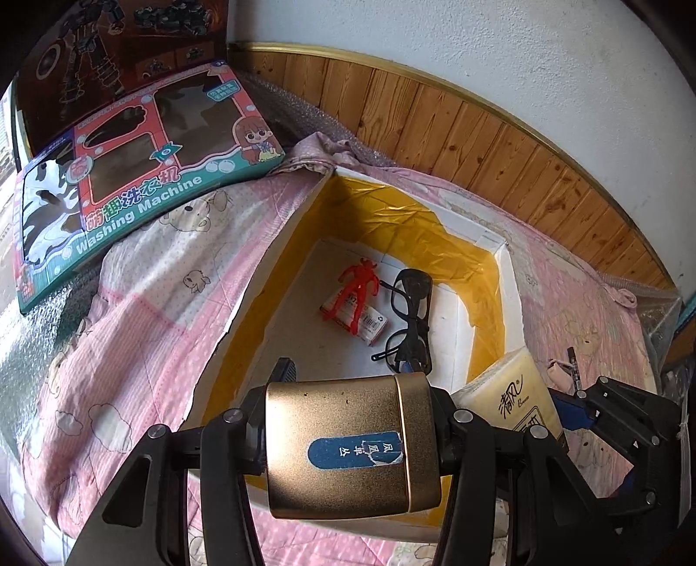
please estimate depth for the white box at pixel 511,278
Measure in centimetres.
I'd say 24.2 centimetres.

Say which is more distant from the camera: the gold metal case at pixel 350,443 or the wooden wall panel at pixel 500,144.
The more distant is the wooden wall panel.

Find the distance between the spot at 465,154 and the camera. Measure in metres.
0.469 metres, roughly.

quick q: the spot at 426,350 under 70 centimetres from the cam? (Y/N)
Y

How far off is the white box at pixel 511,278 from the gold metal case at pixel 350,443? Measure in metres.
Estimated: 0.252 metres.

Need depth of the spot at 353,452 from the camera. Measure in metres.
Around 0.066 metres.

